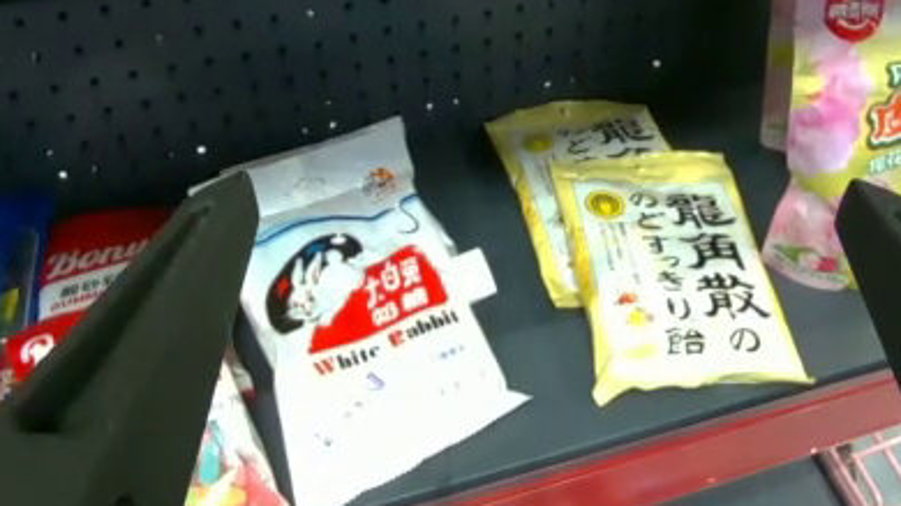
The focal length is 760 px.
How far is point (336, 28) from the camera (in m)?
0.510
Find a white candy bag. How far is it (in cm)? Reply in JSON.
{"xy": [391, 384], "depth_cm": 42.1}
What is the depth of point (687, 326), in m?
0.454
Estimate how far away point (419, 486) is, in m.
0.409
